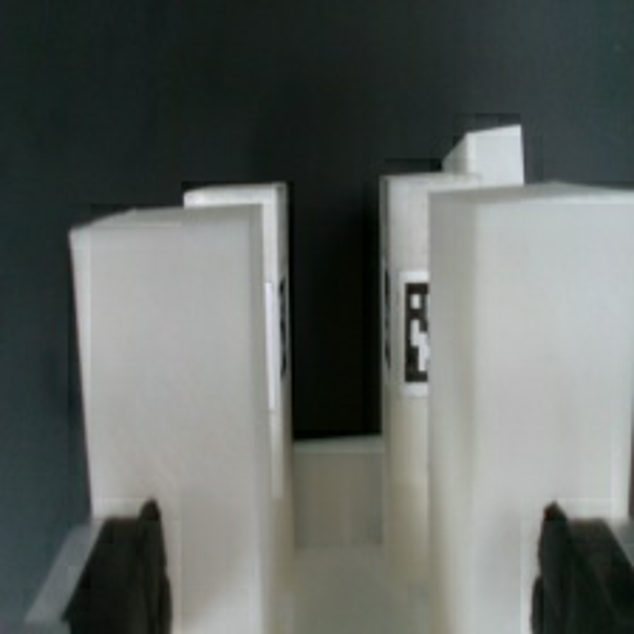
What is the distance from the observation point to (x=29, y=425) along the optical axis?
0.624 feet

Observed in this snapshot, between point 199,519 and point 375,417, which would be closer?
point 199,519

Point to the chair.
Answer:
(408, 425)

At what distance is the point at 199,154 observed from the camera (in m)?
0.193

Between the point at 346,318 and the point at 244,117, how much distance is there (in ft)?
0.216

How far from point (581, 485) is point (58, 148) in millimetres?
201

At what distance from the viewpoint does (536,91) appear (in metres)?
0.198

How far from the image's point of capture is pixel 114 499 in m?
0.083

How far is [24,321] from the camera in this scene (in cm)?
19.0

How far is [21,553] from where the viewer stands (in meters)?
0.190

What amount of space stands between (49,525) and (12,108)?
101mm

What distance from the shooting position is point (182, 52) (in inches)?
7.58

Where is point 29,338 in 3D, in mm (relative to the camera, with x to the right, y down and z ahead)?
(-124, 6, 190)

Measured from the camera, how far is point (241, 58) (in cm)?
19.3

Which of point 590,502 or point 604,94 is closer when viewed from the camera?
point 590,502

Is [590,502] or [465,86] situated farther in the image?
[465,86]

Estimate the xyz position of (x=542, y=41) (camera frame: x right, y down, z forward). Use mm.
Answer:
(97, -67, 198)
